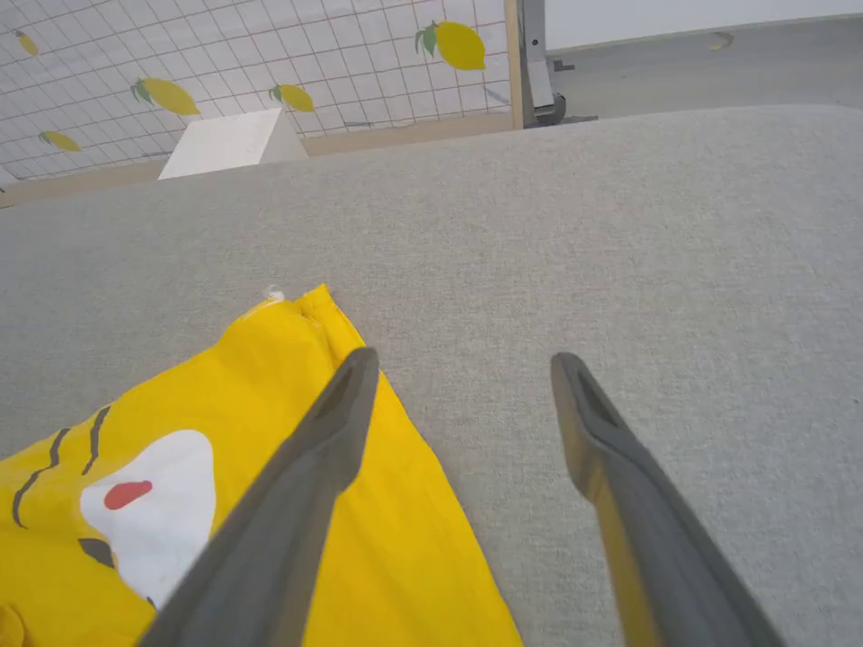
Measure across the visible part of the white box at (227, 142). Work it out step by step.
Actual size ≈ 24.9 cm
Edges: (174, 150), (294, 133)
Size in pixels = √((294 - 174)² + (150 - 133)²) = 121 px
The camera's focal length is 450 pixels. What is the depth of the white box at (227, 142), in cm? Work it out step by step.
Depth = focal length · actual size / size in pixels = 450 · 24.9 / 121 = 92.6 cm
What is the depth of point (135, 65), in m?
0.84
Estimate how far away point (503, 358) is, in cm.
26.9
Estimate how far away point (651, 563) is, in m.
0.06
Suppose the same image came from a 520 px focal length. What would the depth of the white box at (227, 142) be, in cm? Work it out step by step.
Depth = focal length · actual size / size in pixels = 520 · 24.9 / 121 = 107.0 cm
